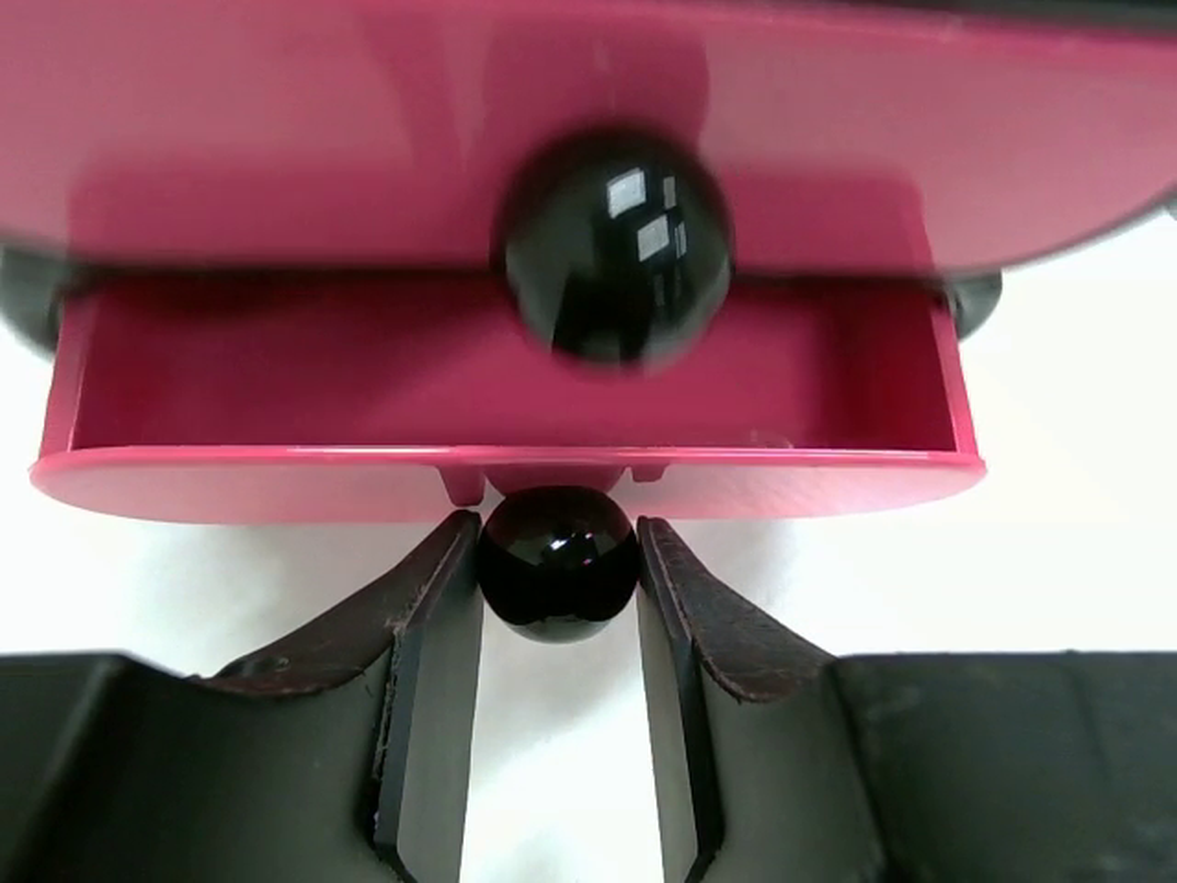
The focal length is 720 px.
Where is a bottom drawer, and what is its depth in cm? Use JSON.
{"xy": [517, 394], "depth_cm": 16.2}
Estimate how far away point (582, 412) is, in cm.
16.4
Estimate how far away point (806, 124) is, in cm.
9.1
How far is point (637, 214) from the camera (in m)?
0.085
